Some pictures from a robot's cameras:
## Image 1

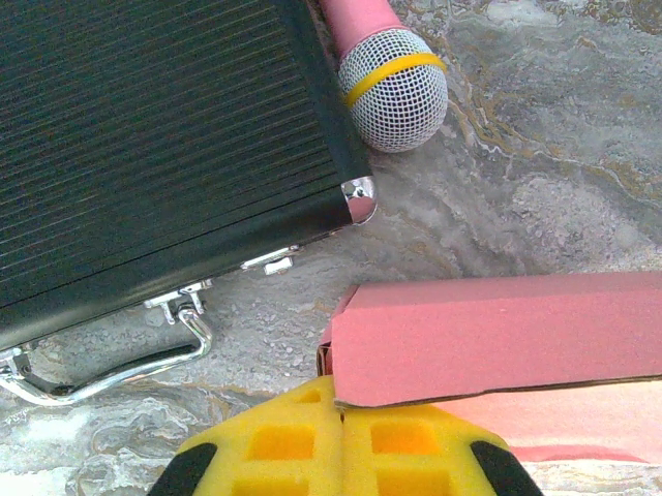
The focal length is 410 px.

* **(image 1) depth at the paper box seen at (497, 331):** 2.9 in.
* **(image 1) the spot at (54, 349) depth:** 8.9 in.
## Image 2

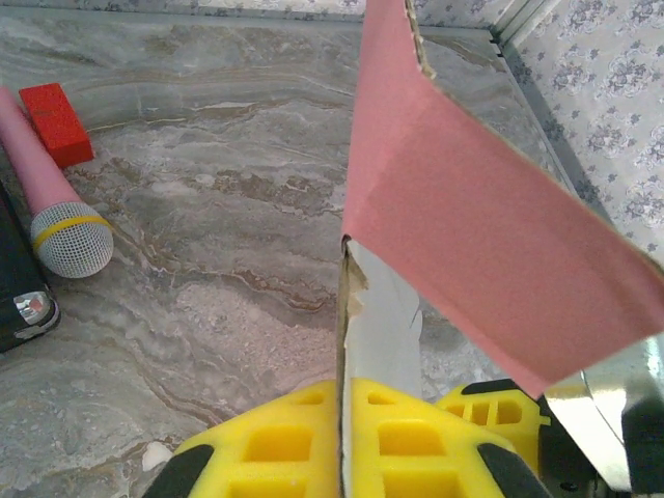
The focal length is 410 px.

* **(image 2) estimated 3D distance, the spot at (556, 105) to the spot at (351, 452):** 29.6 in.
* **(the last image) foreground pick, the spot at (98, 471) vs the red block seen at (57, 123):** The spot at (98, 471).
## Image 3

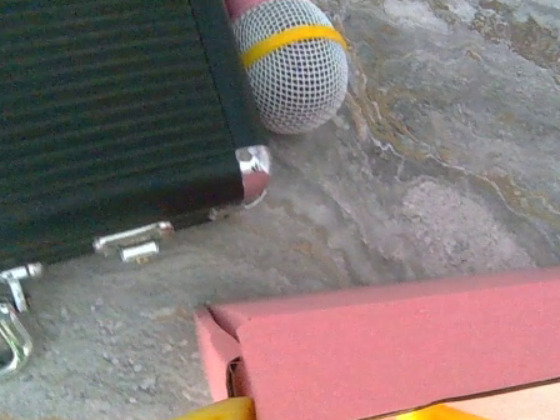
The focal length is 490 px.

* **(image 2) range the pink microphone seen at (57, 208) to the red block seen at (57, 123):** 3.4 in.
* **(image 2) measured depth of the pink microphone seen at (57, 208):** 11.2 in.
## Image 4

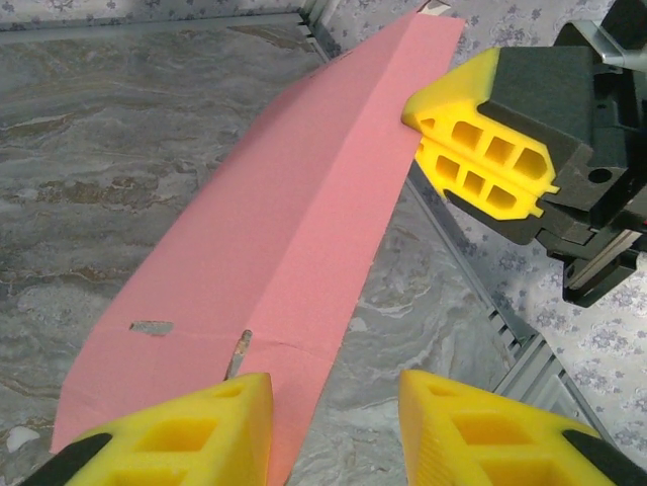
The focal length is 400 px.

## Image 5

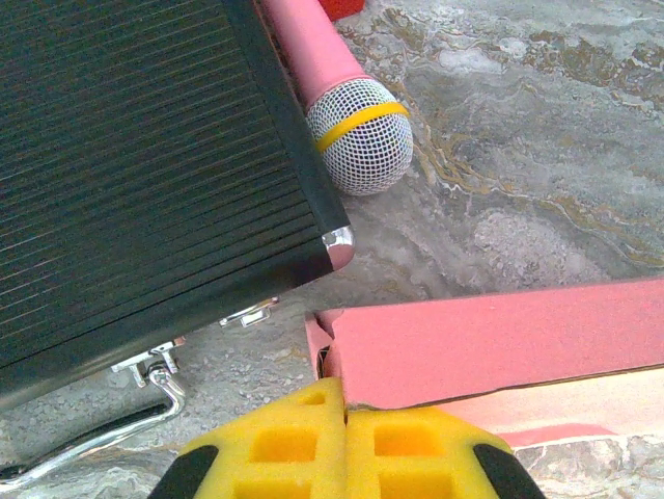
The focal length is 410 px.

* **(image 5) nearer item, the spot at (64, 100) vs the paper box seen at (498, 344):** The paper box seen at (498, 344).
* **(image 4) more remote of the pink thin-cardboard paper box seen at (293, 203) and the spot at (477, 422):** The pink thin-cardboard paper box seen at (293, 203).
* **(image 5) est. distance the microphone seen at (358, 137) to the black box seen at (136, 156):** 3.6 in.
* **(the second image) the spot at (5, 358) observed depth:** 11.1 in.
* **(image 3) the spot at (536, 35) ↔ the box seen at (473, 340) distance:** 9.8 in.
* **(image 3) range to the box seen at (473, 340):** 4.1 in.
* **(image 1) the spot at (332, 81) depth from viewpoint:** 6.4 in.
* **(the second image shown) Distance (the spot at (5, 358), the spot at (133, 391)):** 3.5 in.
